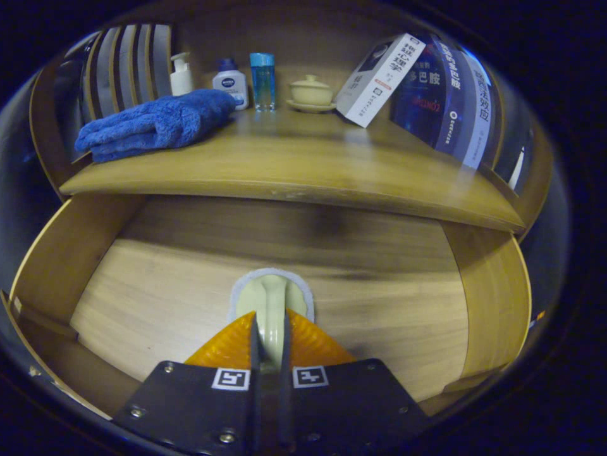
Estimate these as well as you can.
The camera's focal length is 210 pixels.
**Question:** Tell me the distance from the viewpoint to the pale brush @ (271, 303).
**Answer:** 13.1 centimetres

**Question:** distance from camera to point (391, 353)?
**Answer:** 14.2 centimetres

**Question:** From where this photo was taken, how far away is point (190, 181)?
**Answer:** 11.4 centimetres

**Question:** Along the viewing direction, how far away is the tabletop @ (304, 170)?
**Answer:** 12.8 centimetres

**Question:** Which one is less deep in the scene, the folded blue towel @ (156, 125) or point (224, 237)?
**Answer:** the folded blue towel @ (156, 125)

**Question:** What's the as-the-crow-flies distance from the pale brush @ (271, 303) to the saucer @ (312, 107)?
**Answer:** 31.4 centimetres

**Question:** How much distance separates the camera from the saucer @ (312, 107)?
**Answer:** 27.6 centimetres

